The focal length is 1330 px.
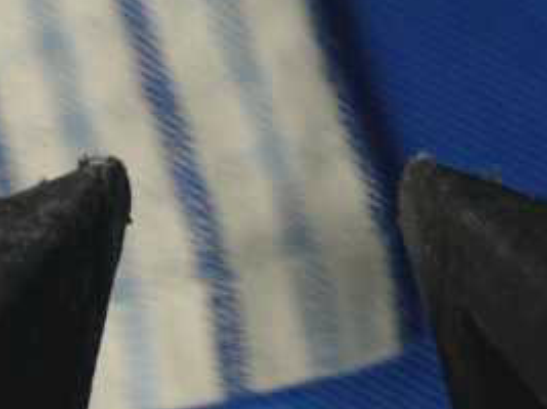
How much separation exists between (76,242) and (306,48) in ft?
0.231

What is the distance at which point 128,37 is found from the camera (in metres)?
0.198

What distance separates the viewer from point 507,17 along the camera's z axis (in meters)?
0.193

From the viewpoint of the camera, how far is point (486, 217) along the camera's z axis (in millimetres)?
131

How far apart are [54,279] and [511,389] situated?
0.045m

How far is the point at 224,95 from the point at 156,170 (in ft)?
0.050

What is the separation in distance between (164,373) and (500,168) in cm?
5.8

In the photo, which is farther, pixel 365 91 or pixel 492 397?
pixel 365 91

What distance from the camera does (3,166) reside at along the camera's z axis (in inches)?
7.89

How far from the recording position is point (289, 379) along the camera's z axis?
19.8 centimetres

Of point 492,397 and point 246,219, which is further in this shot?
point 246,219

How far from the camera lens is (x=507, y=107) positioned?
0.633ft

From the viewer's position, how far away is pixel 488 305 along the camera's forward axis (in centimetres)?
12.4

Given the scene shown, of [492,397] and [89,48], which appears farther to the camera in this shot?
[89,48]

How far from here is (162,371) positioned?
19.9 cm

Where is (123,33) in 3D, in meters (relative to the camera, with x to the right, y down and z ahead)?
(-0.022, -0.026, 0.198)

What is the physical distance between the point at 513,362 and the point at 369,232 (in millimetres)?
75

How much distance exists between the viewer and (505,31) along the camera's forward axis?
0.632 ft

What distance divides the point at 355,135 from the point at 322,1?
2.0 cm

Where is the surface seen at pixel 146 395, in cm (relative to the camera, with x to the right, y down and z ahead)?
(-1.9, 2.8, 20.0)

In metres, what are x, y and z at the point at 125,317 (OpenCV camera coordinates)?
(-0.022, 0.017, 0.199)
